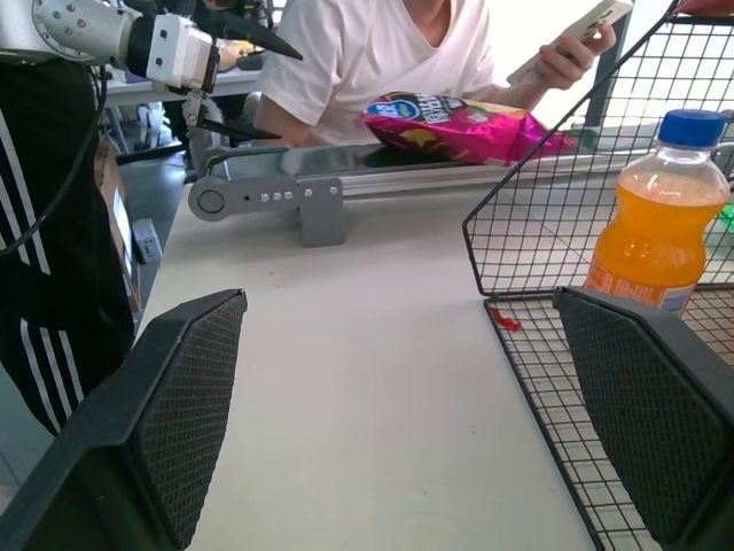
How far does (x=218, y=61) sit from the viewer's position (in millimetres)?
419

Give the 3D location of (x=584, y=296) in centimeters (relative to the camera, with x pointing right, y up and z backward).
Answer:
(4.4, -0.5, -8.9)

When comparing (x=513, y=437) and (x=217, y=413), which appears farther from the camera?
(x=513, y=437)

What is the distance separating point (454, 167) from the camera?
0.464 metres

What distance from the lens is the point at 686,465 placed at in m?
0.062

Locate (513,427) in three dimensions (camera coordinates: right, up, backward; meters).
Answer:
(0.089, -0.091, -0.267)

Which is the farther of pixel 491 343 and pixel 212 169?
pixel 212 169

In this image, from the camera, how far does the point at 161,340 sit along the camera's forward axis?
0.229 feet

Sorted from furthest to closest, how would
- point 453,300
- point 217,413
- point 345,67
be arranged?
point 345,67, point 453,300, point 217,413

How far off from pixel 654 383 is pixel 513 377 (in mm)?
246

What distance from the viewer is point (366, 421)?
0.897 ft

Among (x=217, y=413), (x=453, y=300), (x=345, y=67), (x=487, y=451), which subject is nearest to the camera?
(x=217, y=413)

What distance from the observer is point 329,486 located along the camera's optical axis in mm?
238

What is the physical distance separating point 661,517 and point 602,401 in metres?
0.020

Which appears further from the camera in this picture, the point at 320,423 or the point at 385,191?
the point at 385,191

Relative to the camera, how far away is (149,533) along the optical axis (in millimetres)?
61

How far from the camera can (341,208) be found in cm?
44.6

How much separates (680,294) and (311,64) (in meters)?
0.685

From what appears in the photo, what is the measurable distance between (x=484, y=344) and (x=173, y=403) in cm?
29.1

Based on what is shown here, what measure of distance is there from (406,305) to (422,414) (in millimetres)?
112

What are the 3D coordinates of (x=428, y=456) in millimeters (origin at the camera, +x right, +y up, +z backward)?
(37, -102, -252)

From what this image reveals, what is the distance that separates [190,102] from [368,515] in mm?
404

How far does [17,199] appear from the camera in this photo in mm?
557
